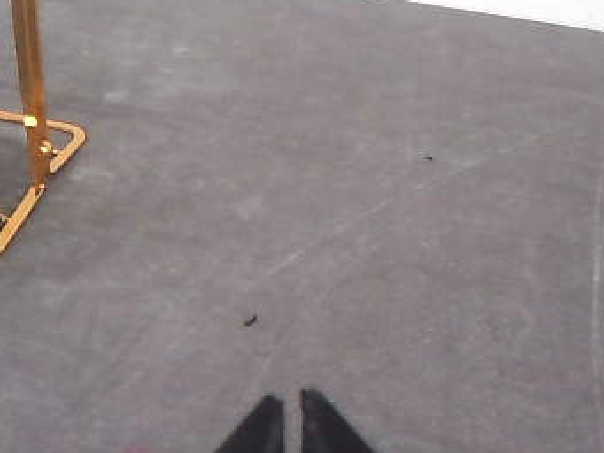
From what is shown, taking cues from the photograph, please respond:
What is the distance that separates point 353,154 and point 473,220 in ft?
0.264

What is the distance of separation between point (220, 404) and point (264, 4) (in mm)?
430

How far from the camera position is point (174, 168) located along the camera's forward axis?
0.406 m

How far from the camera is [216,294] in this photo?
0.326 m

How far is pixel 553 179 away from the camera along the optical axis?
1.470 ft

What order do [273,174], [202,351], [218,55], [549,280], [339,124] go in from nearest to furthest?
1. [202,351]
2. [549,280]
3. [273,174]
4. [339,124]
5. [218,55]

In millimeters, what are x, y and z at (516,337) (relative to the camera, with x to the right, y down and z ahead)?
(87, 45, 328)

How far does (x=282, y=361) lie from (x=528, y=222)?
17.1cm

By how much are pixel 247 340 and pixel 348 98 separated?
0.792 ft

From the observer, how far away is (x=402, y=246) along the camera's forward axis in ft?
1.221

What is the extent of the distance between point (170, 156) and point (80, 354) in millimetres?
153

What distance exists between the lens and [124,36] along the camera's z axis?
1.786ft

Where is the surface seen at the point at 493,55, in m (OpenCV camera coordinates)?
(0.144, -0.128, 0.605)

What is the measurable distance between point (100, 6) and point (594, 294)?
40.5 cm

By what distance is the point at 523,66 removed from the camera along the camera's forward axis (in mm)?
590

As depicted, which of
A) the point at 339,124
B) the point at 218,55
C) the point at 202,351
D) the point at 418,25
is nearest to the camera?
the point at 202,351

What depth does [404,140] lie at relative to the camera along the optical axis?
1.531ft

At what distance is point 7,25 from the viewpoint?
0.535 meters

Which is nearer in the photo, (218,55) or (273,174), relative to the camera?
(273,174)

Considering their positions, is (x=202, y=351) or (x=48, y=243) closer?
(x=202, y=351)

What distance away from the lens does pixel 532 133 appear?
49.5 centimetres

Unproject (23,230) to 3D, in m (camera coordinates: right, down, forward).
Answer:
(-0.120, 0.002, 0.345)

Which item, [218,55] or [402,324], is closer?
[402,324]
